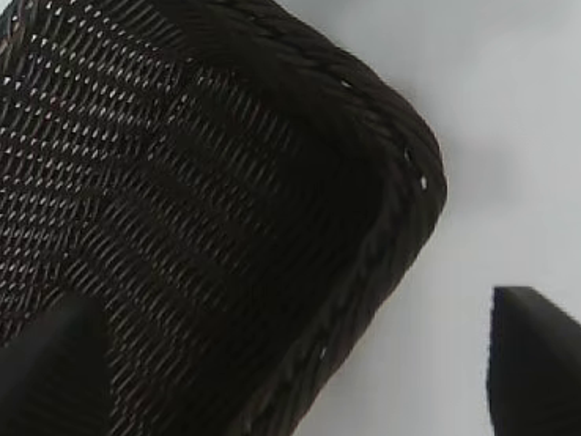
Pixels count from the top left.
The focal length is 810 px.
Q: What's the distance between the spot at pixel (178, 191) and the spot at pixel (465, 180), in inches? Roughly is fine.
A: Going straight from the spot at pixel (178, 191) to the spot at pixel (465, 180) covers 5 in.
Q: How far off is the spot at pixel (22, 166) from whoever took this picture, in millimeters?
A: The spot at pixel (22, 166) is at a depth of 348 mm.
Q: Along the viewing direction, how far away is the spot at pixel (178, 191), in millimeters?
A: The camera sees the spot at pixel (178, 191) at a depth of 381 mm.
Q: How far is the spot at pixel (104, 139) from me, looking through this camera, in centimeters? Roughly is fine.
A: The distance between the lens and the spot at pixel (104, 139) is 38 cm.
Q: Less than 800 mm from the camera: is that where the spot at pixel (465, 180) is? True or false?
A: True
